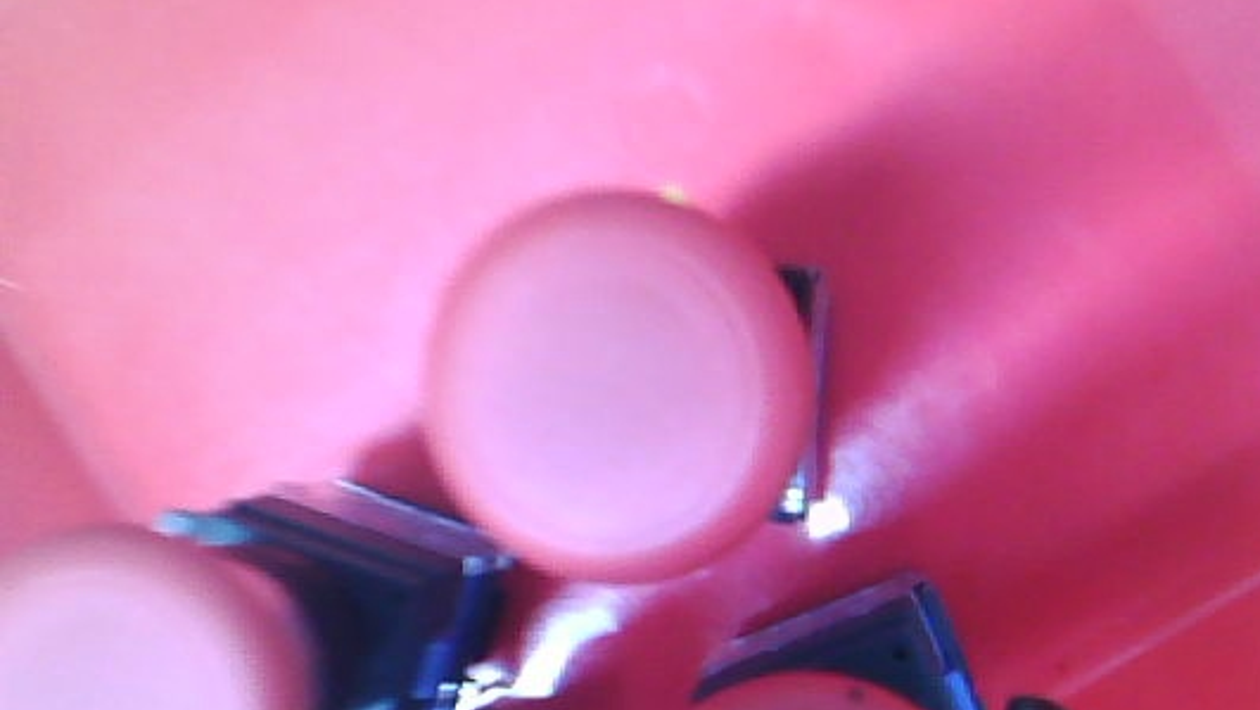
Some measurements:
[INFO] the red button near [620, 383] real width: 4 cm
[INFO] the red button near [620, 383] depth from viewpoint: 11 cm
